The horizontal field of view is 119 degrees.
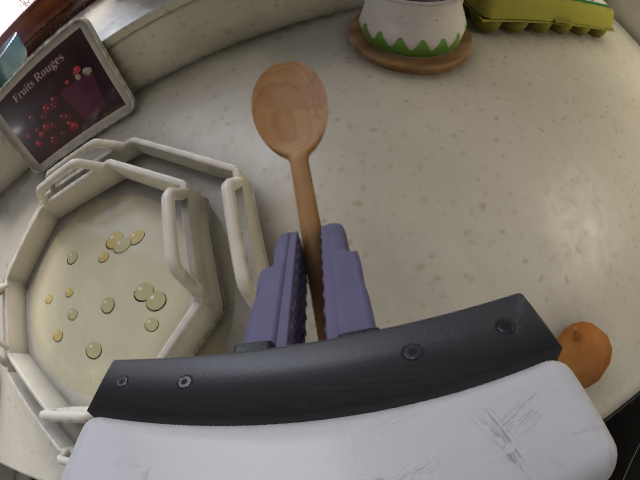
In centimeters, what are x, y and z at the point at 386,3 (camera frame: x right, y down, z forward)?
(6.9, -24.6, 25.1)

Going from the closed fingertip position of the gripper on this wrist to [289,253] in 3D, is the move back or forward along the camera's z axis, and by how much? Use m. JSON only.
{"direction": "back", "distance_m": 0.022}

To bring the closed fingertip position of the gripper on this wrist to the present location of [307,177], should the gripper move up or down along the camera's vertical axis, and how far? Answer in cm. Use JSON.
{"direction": "up", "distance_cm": 3.5}

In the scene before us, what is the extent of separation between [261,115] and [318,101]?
3.7 centimetres

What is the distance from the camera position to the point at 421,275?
0.824 feet

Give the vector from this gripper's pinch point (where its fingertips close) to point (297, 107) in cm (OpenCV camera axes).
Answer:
(-1.1, -8.7, 3.2)

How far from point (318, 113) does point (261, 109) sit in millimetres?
37

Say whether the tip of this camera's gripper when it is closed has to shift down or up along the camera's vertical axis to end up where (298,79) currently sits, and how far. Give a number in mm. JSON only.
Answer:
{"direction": "up", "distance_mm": 112}

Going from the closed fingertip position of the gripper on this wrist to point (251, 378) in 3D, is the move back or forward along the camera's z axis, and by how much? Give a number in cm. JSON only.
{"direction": "back", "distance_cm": 9.3}

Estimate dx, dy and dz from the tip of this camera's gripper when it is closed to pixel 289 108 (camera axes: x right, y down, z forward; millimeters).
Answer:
(-17, -87, 32)

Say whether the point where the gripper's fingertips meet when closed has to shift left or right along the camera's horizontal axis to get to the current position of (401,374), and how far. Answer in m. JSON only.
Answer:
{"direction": "right", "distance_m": 0.018}

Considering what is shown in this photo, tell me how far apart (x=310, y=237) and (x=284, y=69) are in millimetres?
128

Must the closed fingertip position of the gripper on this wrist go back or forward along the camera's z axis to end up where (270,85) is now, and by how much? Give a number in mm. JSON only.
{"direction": "forward", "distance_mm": 38}

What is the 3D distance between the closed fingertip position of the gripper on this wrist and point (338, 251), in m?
0.03

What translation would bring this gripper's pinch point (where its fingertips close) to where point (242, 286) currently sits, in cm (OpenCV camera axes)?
(-5.0, 2.9, 5.2)

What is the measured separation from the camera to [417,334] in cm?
6.0

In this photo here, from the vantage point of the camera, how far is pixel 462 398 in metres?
0.04

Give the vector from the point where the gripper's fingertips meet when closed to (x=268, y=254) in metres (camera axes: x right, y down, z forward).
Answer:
(-0.044, 0.011, 0.126)

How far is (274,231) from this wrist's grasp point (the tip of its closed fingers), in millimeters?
138

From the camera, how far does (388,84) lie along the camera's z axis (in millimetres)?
315
